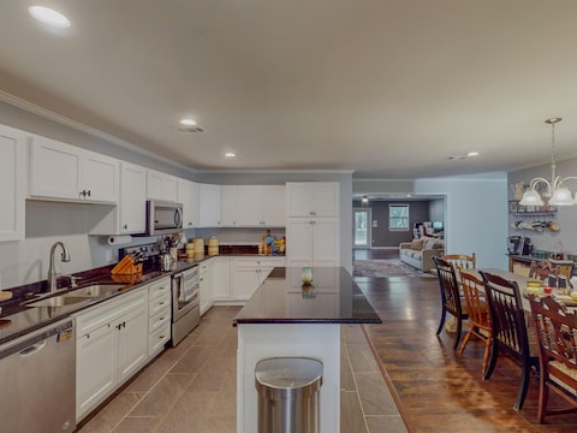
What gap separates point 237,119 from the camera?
9.58 feet

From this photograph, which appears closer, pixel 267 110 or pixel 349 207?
pixel 267 110

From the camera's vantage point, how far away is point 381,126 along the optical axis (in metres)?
3.06

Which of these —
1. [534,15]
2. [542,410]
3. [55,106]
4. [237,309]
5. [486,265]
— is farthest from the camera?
[486,265]

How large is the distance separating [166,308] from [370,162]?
11.7 feet

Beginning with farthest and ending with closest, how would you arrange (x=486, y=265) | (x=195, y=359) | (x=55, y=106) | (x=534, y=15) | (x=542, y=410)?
(x=486, y=265) → (x=195, y=359) → (x=55, y=106) → (x=542, y=410) → (x=534, y=15)

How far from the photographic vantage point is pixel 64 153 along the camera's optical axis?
2680 mm

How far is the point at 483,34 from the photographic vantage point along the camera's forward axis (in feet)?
4.88

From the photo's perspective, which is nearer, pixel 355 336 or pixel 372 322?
pixel 372 322

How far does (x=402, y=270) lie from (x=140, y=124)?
7818 millimetres

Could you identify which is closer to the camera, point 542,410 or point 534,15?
point 534,15

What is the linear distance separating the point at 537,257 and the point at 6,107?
6764 millimetres

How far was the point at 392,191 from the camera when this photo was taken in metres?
7.71

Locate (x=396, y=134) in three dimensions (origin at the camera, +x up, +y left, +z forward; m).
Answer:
(0.87, -1.15, 3.32)

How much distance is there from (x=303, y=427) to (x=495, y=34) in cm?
219

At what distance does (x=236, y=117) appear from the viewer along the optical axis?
286 cm

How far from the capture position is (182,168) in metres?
5.62

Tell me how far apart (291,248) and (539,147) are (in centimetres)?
377

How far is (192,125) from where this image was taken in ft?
10.3

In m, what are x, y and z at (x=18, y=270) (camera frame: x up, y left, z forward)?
(-0.41, 2.07, 2.65)

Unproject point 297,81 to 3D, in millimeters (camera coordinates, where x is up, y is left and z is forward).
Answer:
(876, -67, 2083)

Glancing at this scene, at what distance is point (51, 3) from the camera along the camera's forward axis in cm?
140

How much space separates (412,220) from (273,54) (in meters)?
13.4
